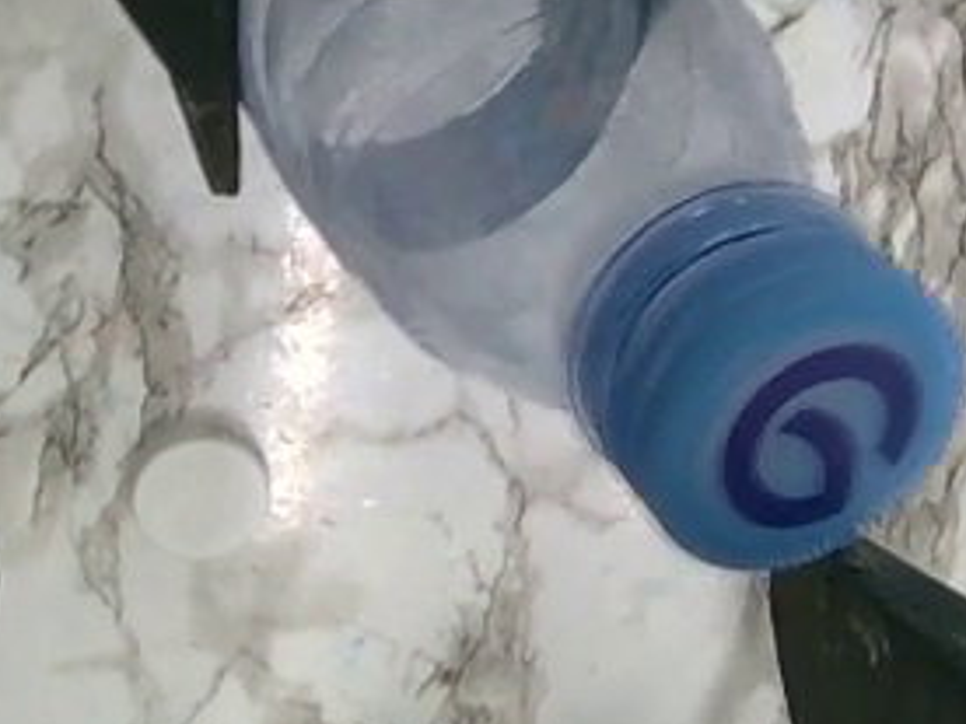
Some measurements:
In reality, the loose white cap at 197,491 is 3.8 cm wide.
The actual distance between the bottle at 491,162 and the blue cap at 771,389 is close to 4.2 cm.
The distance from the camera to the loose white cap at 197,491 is 39.0 cm.
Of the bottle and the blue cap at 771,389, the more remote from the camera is the bottle.
